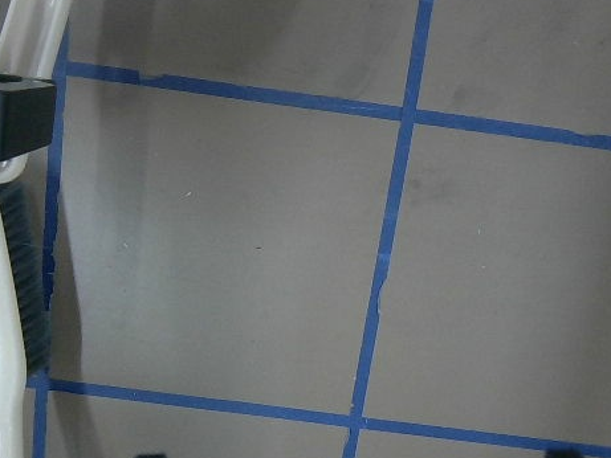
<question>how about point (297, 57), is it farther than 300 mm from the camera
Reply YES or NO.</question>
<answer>YES</answer>
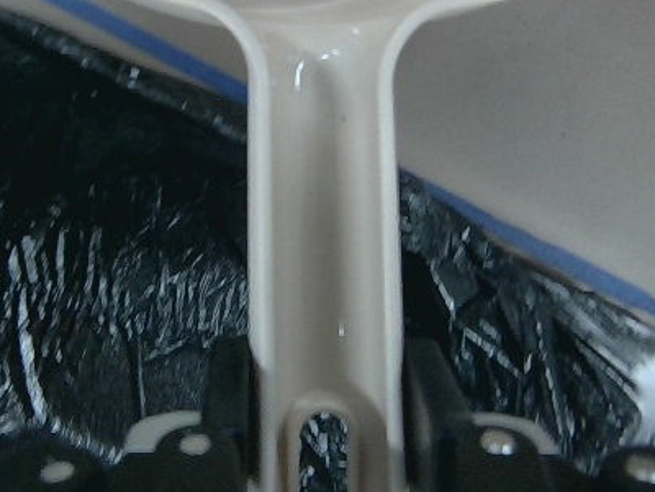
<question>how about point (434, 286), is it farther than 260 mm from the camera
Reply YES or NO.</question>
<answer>YES</answer>
